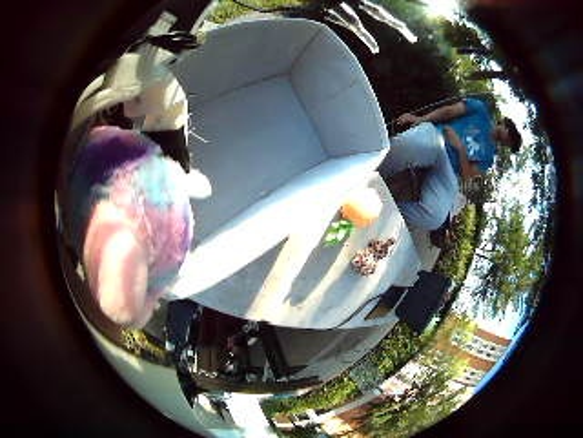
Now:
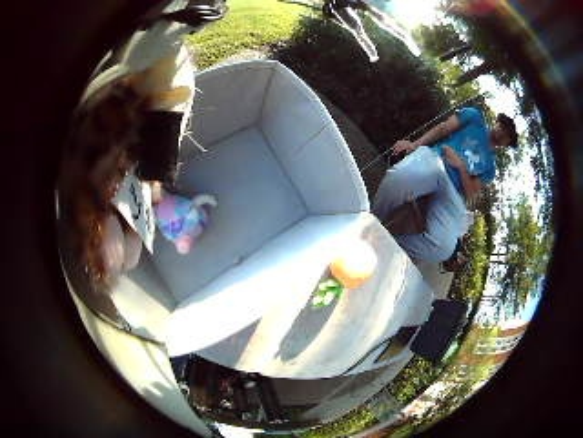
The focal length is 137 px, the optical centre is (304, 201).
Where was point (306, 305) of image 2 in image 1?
[319, 243]
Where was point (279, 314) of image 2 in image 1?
[295, 252]
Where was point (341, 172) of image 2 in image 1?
[367, 119]
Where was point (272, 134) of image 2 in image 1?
[301, 83]
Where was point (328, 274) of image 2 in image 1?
[339, 217]
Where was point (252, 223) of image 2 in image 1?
[278, 161]
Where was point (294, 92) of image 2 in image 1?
[333, 50]
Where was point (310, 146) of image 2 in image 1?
[341, 96]
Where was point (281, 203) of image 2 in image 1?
[304, 146]
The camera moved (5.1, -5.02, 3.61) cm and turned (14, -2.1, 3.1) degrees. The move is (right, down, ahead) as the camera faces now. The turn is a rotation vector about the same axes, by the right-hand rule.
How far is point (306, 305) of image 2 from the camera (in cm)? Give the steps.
In image 1: (319, 243)
Lens distortion: too large to triangulate
Estimated depth ≈ 26.9 cm
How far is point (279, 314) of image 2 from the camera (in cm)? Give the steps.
In image 1: (295, 252)
Lens distortion: too large to triangulate
Estimated depth ≈ 24.3 cm
